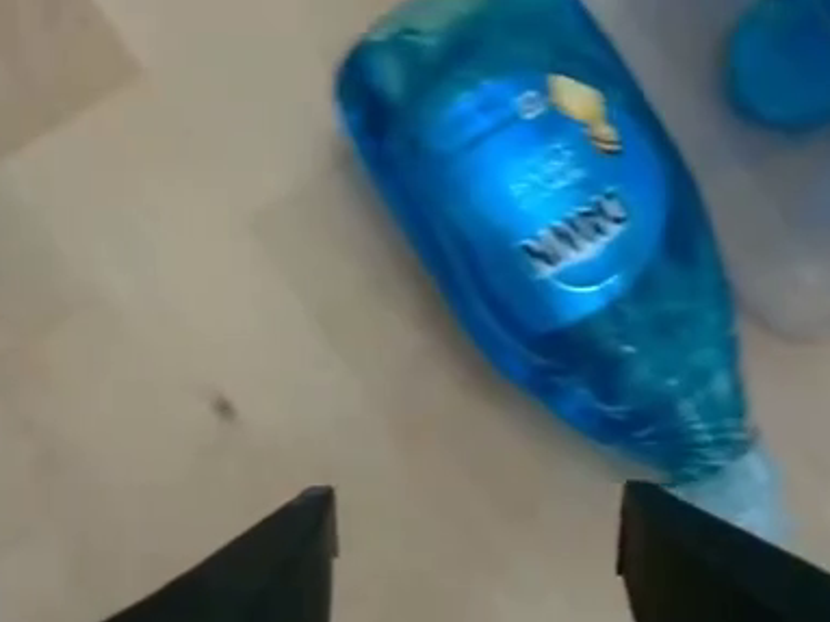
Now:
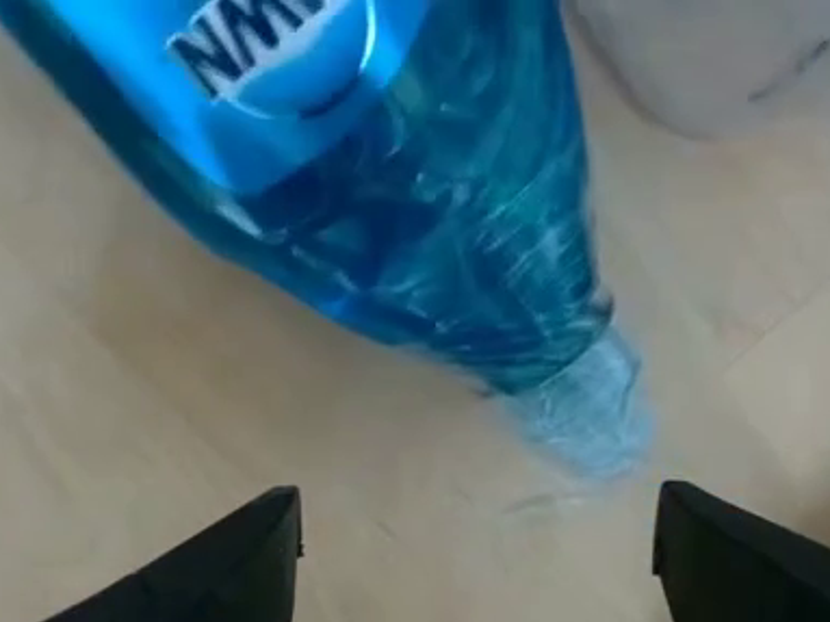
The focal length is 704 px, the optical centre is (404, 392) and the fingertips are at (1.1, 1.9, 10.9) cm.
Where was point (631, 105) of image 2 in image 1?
[755, 316]
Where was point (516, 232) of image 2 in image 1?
[698, 374]
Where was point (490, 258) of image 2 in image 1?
[681, 387]
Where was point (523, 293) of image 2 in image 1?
[699, 410]
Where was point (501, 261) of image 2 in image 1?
[687, 389]
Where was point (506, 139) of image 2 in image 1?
[694, 318]
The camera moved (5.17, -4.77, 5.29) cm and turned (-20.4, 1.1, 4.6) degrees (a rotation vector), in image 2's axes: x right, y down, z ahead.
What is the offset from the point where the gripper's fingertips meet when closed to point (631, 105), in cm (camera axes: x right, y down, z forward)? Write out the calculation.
Same point in image 1: (755, 316)
Lens distortion: small
With the camera's turn undone = (755, 316) rotated by (20.4, -1.1, -4.6) degrees = (760, 10)
Parallax in x = 760 - 631 = 129 px
Pixels from centre = 760 - 404 = 356 px
Depth = (focal length × move right - pixels from centre × move ahead) / parallax = (704 × 5.17 - 356 × 5.29) / 129 = (3639.68 - 1883.24) / 129 = 1756.44 / 129 = 13.6 cm
Right of the camera = (x - centre x) × depth / focal length = (631 - 404) × 13.6 / 704 = 4.4 cm
Down from the camera = (y - centre y) × depth / focal length = (105 - 392) × 13.6 / 704 = -5.5 cm
From the fingertips = (right, down, depth) - fingertips = (4.4, -5.5, 13.6) - (1.1, 1.9, 10.9) = (3.3, -7.4, 2.7) cm
Would the fingertips close on that exact spot? no
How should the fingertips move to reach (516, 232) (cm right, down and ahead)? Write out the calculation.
Same point in image 1: (698, 374)
Lens distortion: small
With the camera's turn undone = (698, 374) rotated by (20.4, -1.1, -4.6) degrees = (693, 85)
Parallax in x = 693 - 516 = 177 px
Pixels from centre = 693 - 404 = 289 px
Depth = (focal length × move right - pixels from centre × move ahead) / parallax = (704 × 5.17 - 289 × 5.29) / 177 = (3639.68 - 1528.81) / 177 = 2110.87 / 177 = 11.9 cm
Right of the camera = (x - centre x) × depth / focal length = (516 - 404) × 11.9 / 704 = 1.9 cm
Down from the camera = (y - centre y) × depth / focal length = (232 - 392) × 11.9 / 704 = -2.7 cm
From the fingertips = (right, down, depth) - fingertips = (1.9, -2.7, 11.9) - (1.1, 1.9, 10.9) = (0.8, -4.6, 1.0) cm
Would the fingertips close on that exact spot? no
